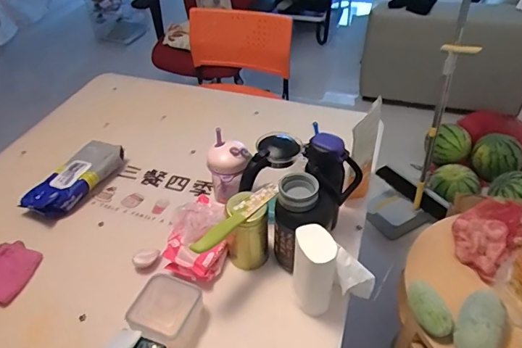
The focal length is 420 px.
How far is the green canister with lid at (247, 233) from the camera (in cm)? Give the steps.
Endpoints: (246, 191), (248, 270)
Real size ≈ 15.7 cm
Apparent size = sqrt((248 - 246)^2 + (270 - 191)^2) = 79 px
Distance = focal length * real size / apparent size = 420 * 15.7 / 79 = 83.5 cm
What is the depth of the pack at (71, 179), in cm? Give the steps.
Endpoints: (36, 213), (120, 145)
Real size ≈ 26.2 cm
Apparent size = sqrt((120 - 36)^2 + (213 - 145)^2) = 108 px
Distance = focal length * real size / apparent size = 420 * 26.2 / 108 = 101.9 cm
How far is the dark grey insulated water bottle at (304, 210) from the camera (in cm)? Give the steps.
Endpoints: (292, 172), (292, 272)
Real size ≈ 18.7 cm
Apparent size = 272 - 172 = 100 px
Distance = focal length * real size / apparent size = 420 * 18.7 / 100 = 78.5 cm
